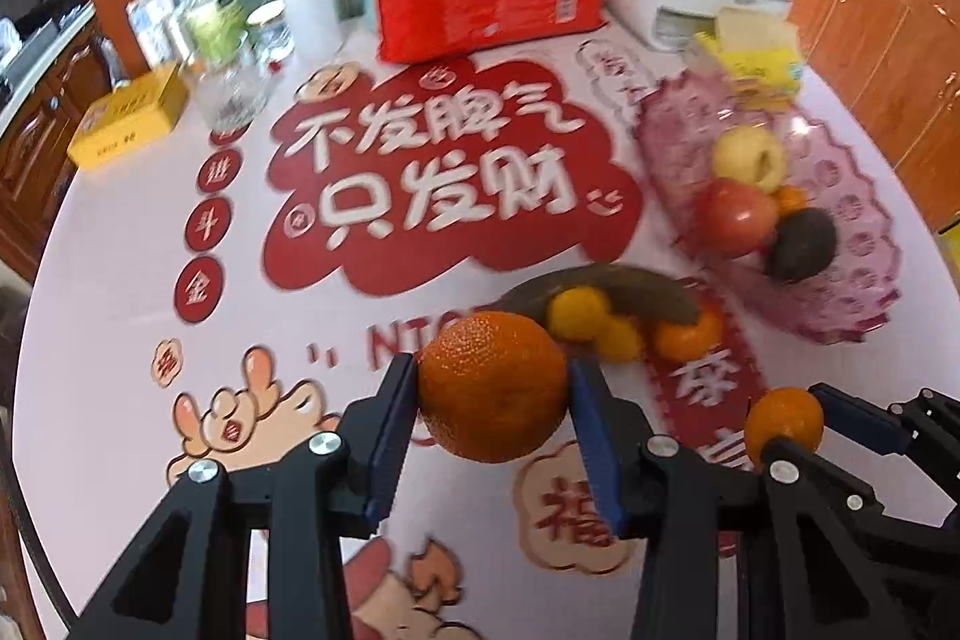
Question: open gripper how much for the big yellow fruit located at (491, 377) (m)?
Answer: Best guess: 0.040 m.

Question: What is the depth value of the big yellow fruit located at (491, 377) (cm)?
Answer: Around 10.4 cm.

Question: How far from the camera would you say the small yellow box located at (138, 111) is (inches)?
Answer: Close to 13.8 in.

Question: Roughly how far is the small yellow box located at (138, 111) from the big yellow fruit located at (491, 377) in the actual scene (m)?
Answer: About 0.529 m.

